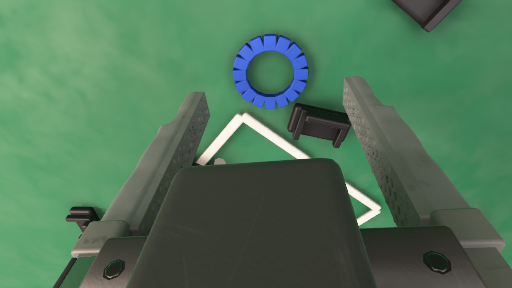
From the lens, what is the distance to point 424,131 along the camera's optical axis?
21.4 cm

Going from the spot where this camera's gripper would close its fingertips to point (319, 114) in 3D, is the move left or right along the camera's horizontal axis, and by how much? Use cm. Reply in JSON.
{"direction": "right", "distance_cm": 3.4}

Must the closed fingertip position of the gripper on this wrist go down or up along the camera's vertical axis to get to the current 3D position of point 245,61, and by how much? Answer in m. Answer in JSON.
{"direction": "up", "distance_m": 0.027}

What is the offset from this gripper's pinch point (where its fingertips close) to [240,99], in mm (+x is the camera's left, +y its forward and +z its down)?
(22, 41, -5)

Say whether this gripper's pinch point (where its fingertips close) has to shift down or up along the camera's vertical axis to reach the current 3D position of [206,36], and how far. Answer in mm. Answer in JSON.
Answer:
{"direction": "up", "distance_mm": 43}

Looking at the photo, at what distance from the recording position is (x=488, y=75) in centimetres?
18.7

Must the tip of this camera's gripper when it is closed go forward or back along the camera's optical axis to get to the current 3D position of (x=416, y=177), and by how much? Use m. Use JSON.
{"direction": "back", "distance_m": 0.080}

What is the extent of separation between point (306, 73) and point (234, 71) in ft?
0.160

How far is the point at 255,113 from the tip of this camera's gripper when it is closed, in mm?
49

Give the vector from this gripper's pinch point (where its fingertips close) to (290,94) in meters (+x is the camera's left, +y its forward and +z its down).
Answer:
(-0.014, 0.030, -0.007)

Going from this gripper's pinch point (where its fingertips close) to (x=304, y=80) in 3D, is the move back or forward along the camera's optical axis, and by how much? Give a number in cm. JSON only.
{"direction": "forward", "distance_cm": 2.7}

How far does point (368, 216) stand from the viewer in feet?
0.872

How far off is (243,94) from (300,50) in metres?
0.049

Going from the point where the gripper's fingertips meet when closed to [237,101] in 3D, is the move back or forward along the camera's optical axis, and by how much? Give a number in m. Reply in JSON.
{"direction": "forward", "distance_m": 0.042}

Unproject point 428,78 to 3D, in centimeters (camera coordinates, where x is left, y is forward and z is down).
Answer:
(-11.8, 19.0, -4.5)

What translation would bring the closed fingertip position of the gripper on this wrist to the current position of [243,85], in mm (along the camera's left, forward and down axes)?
(19, 28, -13)

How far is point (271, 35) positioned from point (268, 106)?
5.0 centimetres

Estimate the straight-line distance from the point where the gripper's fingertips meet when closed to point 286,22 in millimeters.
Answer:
50

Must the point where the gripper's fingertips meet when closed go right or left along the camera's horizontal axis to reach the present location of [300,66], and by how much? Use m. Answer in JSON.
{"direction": "right", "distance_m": 0.019}

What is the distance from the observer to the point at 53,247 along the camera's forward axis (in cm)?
33.4
